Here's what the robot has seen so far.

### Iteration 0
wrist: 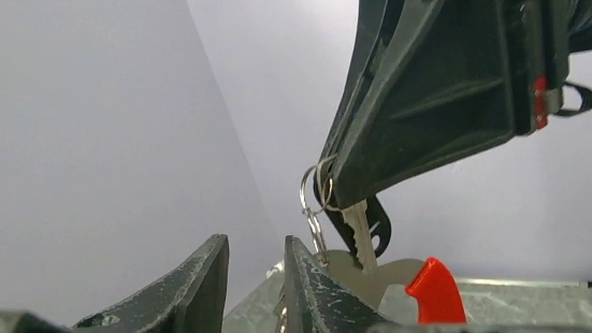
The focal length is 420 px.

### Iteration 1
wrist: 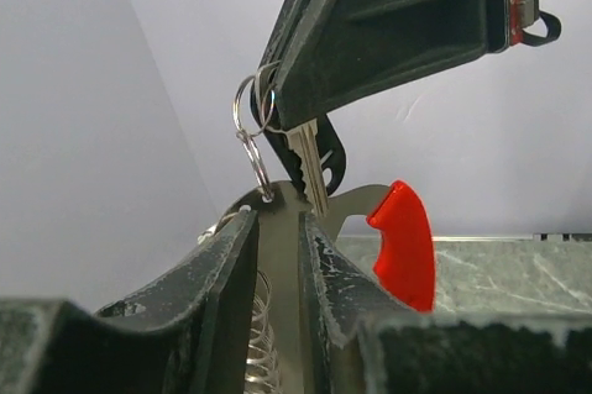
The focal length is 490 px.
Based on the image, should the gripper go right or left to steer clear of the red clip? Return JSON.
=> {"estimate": "left"}
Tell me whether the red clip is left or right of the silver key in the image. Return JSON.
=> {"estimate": "right"}
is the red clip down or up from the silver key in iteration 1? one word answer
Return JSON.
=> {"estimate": "down"}
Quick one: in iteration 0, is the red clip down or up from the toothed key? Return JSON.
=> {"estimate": "down"}
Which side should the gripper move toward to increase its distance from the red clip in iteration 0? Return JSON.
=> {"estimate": "left"}
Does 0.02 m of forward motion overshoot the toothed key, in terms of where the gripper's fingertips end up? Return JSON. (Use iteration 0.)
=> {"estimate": true}
